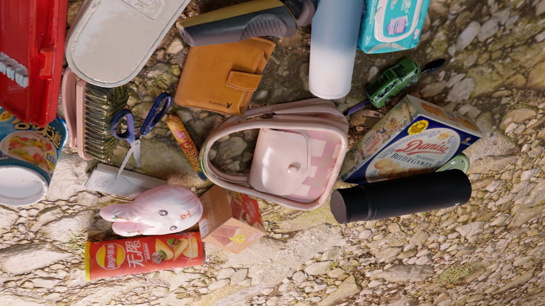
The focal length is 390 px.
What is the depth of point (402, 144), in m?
0.653
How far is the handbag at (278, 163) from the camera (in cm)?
64.9
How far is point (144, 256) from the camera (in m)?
0.713
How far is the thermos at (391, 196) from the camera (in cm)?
69.3
